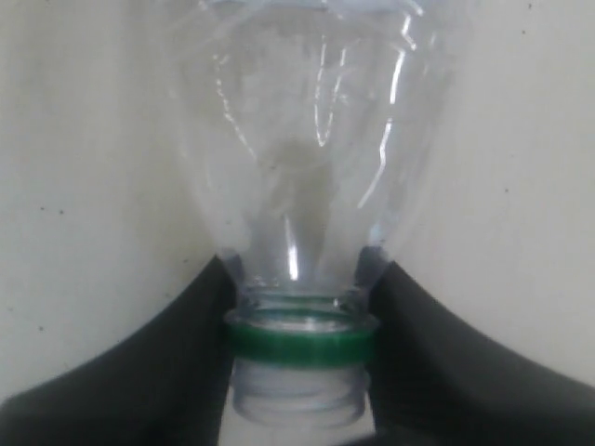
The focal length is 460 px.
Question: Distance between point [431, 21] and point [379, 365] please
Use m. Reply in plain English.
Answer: The actual distance between point [431, 21] and point [379, 365] is close to 0.097 m.

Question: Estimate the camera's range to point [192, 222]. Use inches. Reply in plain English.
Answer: In camera coordinates, point [192, 222] has a depth of 5.4 in.

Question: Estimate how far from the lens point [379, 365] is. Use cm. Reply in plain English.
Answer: Point [379, 365] lies at roughly 10.1 cm from the camera.

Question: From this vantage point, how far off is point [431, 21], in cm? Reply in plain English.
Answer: Point [431, 21] lies at roughly 13.5 cm from the camera.

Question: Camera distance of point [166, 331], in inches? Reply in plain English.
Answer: Point [166, 331] appears at a camera distance of 3.4 in.

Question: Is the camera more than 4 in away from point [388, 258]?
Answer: yes

